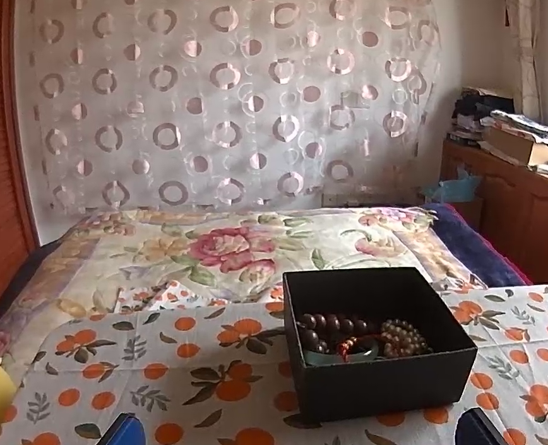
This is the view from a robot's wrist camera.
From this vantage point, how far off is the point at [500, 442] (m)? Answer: 0.072m or so.
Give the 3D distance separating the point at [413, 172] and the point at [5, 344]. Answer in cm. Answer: They're about 217.0cm apart.
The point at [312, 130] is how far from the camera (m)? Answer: Depth: 2.122m.
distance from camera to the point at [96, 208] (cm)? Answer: That's 208.1cm.
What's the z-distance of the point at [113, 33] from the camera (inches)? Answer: Maybe 70.4in.
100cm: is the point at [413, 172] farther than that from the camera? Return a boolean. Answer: True
